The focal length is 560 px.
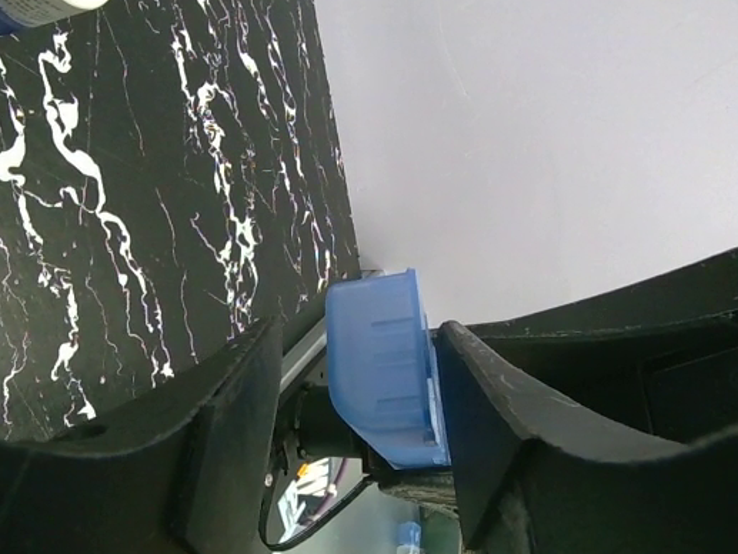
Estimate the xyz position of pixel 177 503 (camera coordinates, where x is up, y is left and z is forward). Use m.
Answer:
(-0.027, 0.023, 0.068)

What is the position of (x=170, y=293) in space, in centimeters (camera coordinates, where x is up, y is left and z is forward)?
(-1.1, 13.2, 37.0)

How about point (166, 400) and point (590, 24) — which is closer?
point (166, 400)

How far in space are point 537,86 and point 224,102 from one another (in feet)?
1.24

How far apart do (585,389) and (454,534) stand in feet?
2.27

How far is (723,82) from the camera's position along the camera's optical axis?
1.920 feet

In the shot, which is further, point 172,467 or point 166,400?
point 166,400

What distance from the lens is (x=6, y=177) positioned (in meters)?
0.26

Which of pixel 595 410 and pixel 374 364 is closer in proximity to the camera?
pixel 374 364

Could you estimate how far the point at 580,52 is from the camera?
2.021 ft

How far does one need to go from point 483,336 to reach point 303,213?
39.8 cm

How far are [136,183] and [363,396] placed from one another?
27.0 cm

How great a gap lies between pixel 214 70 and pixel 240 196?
0.331 feet

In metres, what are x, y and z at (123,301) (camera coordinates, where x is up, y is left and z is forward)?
(-0.015, 0.146, 0.330)

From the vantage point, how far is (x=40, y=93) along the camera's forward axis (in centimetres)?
28.3

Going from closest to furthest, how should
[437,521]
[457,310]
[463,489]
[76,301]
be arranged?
1. [463,489]
2. [76,301]
3. [457,310]
4. [437,521]

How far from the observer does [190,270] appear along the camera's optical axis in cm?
39.1

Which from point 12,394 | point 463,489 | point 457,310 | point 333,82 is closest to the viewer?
point 463,489

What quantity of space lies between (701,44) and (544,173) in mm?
207

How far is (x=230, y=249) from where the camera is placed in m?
0.44

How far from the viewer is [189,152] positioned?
0.40 m

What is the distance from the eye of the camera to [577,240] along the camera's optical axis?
689 mm

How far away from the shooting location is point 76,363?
296 mm
